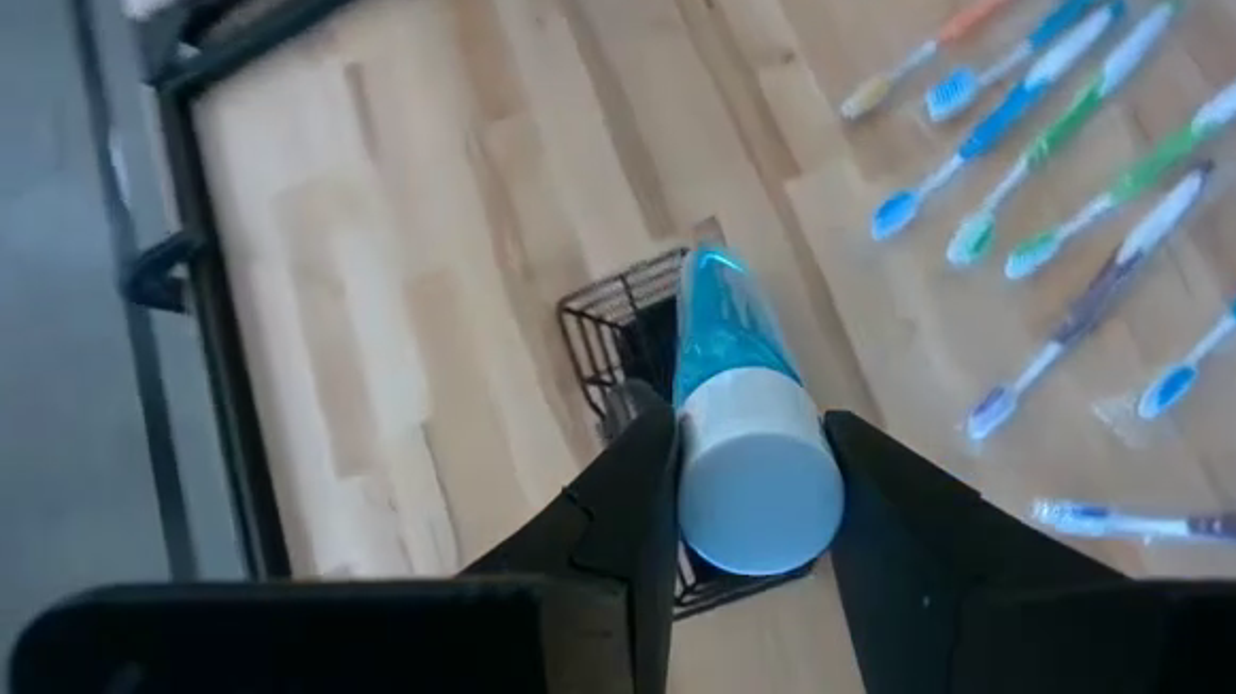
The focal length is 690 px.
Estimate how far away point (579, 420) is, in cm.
43.9
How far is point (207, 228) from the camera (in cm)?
51.2
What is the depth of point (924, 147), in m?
0.425
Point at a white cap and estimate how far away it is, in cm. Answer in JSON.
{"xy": [762, 494], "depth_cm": 9.1}
